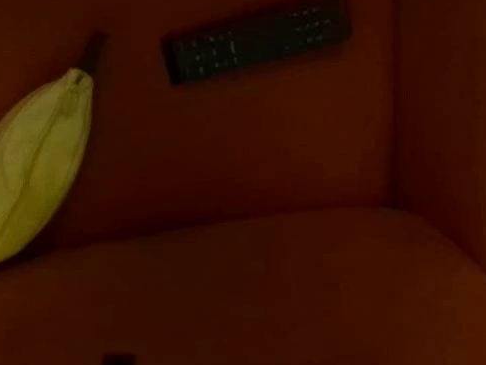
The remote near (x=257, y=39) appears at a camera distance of 0.710 m.
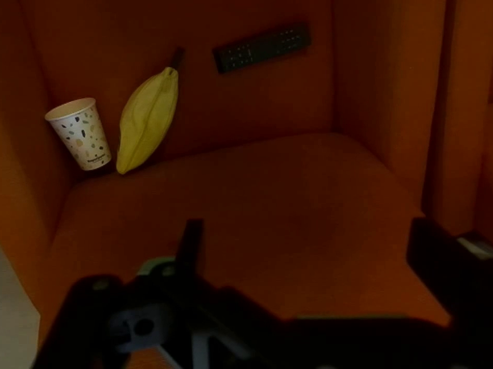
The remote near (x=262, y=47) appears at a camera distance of 0.711 m.
